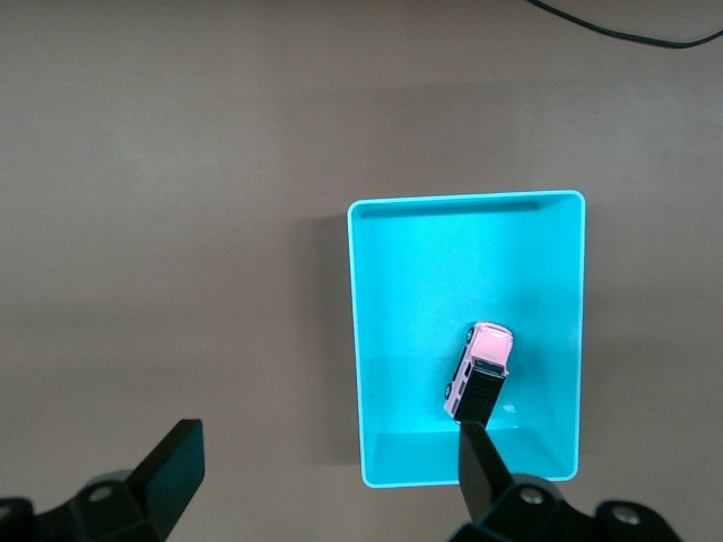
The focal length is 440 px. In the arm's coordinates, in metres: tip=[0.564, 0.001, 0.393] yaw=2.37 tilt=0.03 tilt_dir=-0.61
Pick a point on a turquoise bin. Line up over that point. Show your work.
Turquoise bin: at (443, 264)
Going straight down, the gripper lands at: (361, 283)
Error right in the image ≈ 0.103 m
Error up in the image ≈ 0.022 m
Image right, in the arm's axes = (cos(yaw), sin(yaw)) = (cos(2.37), sin(2.37)) = (-0.717, 0.697)
Image up, in the arm's axes = (-sin(yaw), cos(yaw)) = (-0.697, -0.717)
Move = error right × image right + error up × image up = 0.103 × (-0.717, 0.697) + 0.022 × (-0.697, -0.717) = (-0.089, 0.056) m
New position = tip + move = (0.564, 0.001) + (-0.089, 0.056) = (0.475, 0.057) m
Length of the move = √((-0.089)² + 0.056²) = 0.105 m
Lined up to begin with (within 0.02 m)? 0.105 ≥ 0.02, so no
